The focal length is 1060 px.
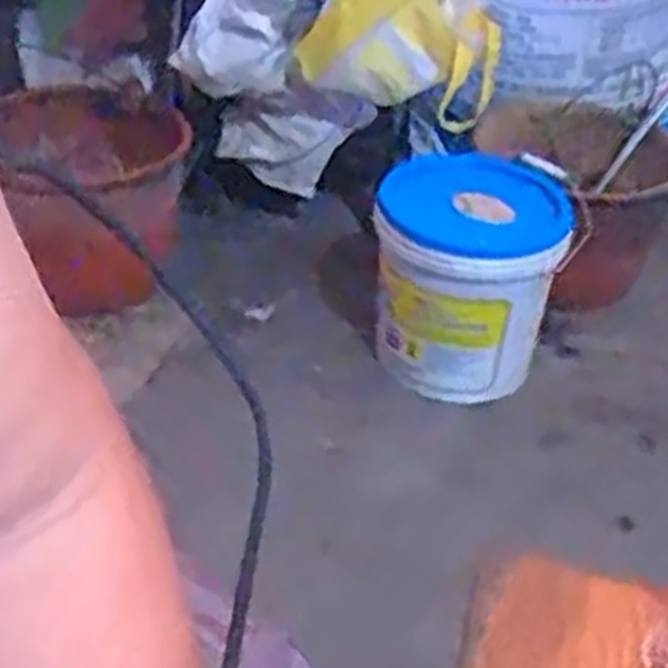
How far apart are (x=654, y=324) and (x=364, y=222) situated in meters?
0.41

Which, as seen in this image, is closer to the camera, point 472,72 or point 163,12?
point 472,72

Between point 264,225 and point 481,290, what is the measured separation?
17.94 inches

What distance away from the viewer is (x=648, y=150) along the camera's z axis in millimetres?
1508

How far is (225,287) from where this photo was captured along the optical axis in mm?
1595

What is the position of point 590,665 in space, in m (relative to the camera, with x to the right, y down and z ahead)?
(0.111, 0.143, 0.468)

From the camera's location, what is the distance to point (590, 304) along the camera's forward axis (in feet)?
4.56

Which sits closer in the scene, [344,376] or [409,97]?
[409,97]

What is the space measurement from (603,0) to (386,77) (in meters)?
0.35

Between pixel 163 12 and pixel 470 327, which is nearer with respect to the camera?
pixel 470 327

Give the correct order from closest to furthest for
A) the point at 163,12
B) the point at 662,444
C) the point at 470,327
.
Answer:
the point at 470,327 < the point at 662,444 < the point at 163,12

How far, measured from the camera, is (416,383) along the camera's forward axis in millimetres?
1382

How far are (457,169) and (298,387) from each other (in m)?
0.45

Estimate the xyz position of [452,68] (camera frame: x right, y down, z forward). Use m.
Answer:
(0.150, -0.336, 1.326)

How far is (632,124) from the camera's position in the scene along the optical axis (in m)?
1.52

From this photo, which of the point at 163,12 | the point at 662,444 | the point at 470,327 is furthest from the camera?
the point at 163,12

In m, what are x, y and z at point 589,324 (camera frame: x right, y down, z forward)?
(0.337, -0.013, 1.406)

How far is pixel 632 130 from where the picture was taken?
152.7 centimetres

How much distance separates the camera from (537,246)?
1.26 metres

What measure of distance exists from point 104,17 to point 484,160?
66.3 cm

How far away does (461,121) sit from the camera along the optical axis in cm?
135.8

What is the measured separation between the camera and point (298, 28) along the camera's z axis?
138.1 centimetres

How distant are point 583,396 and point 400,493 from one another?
0.29 metres
